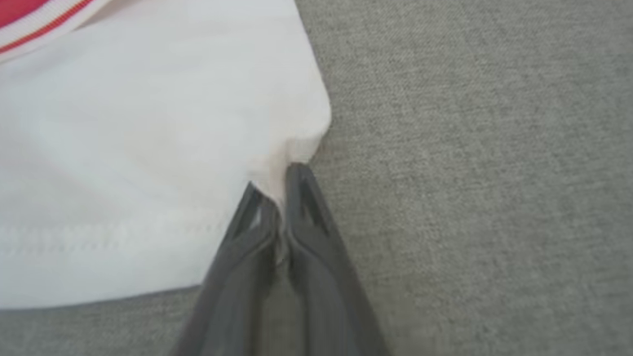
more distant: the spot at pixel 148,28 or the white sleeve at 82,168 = the spot at pixel 148,28
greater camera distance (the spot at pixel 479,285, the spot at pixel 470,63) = the spot at pixel 470,63
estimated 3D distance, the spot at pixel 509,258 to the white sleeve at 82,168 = 10.6 centimeters
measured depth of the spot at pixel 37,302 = 9.1 centimeters
